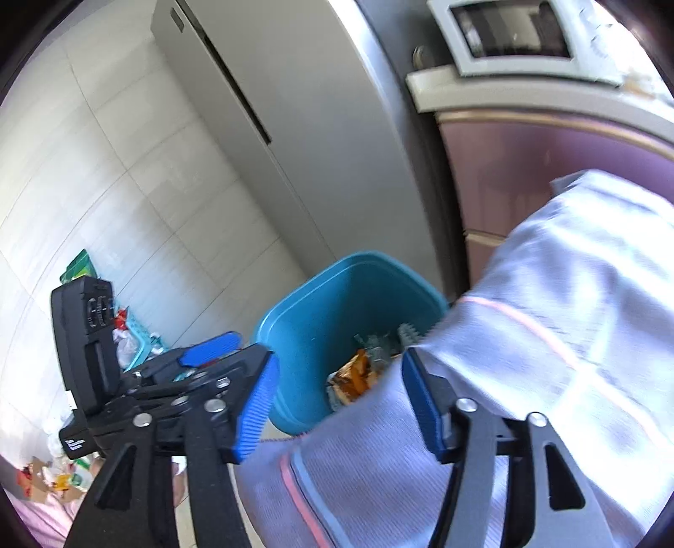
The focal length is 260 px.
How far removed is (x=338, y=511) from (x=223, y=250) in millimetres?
1219

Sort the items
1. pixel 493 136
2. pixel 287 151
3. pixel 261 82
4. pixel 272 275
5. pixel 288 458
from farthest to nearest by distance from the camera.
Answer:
pixel 272 275, pixel 287 151, pixel 261 82, pixel 493 136, pixel 288 458

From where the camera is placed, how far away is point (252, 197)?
1156mm

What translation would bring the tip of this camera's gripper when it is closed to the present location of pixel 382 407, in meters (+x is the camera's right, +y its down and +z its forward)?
(0.024, 0.030, 0.009)

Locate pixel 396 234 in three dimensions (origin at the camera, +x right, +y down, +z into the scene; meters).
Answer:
(0.159, -0.161, 0.696)

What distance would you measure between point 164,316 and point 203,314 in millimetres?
205

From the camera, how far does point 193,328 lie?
113.5 cm

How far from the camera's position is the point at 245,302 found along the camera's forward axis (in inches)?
50.81

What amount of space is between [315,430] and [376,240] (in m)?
0.69

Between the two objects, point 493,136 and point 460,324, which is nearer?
point 460,324

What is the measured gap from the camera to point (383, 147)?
1.603 ft

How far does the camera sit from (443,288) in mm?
735

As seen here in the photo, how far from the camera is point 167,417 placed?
71mm

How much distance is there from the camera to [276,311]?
33.7 cm

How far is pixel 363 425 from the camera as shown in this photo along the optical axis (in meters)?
0.14

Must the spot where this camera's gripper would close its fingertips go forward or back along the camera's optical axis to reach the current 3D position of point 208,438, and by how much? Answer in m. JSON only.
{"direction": "back", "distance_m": 0.070}

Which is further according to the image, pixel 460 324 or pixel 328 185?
pixel 328 185

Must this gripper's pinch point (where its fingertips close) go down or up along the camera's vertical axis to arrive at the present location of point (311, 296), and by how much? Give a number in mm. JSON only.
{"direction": "up", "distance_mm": 30}

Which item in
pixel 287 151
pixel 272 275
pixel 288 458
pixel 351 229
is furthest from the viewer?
pixel 272 275

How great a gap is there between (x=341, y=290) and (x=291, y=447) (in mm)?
241

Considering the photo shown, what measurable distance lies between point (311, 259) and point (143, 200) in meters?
0.86

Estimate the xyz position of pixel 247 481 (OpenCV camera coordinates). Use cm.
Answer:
(-6.0, 12.4, 12.9)

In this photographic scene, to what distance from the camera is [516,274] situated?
151 mm

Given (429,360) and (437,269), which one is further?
(437,269)

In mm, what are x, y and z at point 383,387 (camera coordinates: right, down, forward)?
(27, 57, 149)

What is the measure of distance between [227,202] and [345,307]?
38.77 inches

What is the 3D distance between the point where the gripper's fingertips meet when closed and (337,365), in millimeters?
306
